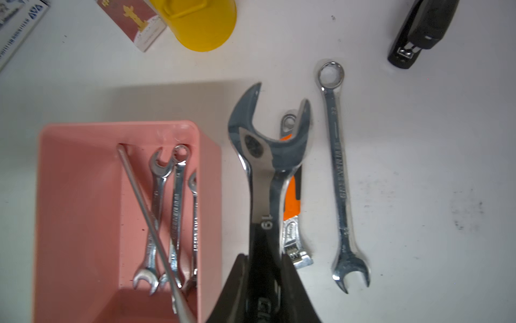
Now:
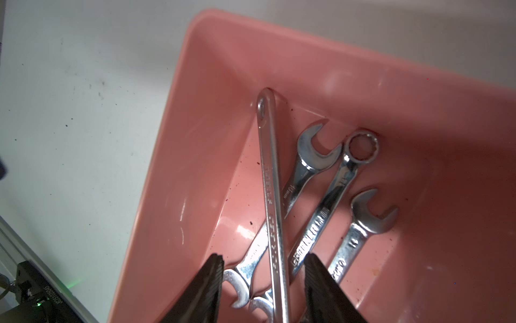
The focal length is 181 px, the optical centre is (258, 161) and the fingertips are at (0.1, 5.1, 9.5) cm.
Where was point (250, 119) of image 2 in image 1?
[117, 164]
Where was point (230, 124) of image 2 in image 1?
[100, 173]
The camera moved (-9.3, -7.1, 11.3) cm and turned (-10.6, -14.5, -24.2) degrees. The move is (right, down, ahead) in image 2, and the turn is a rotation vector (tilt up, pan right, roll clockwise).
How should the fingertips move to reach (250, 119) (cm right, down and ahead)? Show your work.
Same point in image 1: (117, 164)
Lens distortion: small
With the camera's turn undone = (117, 164) rotated by (10.6, 14.5, 24.2) degrees = (191, 89)
Shift in x = 191 - 250 = -59 px
Pixels from centre = 191 - 258 = -67 px
Depth = (focal length * move right - pixels from centre * move ahead) / shift = (181 * (-9.3) - (-67) * 11.3) / (-59) = (-1683.3 - (-757.1)) / (-59) = -926.2 / (-59) = 15.7 cm
Right of the camera ~ -0.7 cm
Down from the camera ~ -3.4 cm
From the fingertips = (right, down, depth) - fingertips = (-0.7, -3.4, 15.7) - (0.1, 5.1, 9.5) = (-0.8, -8.5, 6.2) cm
If I closed now, would that point be between the fingertips? no
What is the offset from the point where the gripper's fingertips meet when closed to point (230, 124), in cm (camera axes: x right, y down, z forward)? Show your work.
Same point in image 1: (100, 173)
Lens distortion: small
With the camera's turn undone = (100, 173) rotated by (10.6, 14.5, 24.2) degrees = (177, 92)
Shift in x = 177 - 230 = -53 px
Pixels from centre = 177 - 258 = -81 px
Depth = (focal length * move right - pixels from centre * move ahead) / shift = (181 * (-9.3) - (-81) * 11.3) / (-53) = (-1683.3 - (-915.3)) / (-53) = -768 / (-53) = 14.5 cm
Right of the camera ~ -2.2 cm
Down from the camera ~ -2.7 cm
From the fingertips = (right, down, depth) - fingertips = (-2.2, -2.7, 14.5) - (0.1, 5.1, 9.5) = (-2.3, -7.8, 5.0) cm
If I closed now, would that point be between the fingertips? no
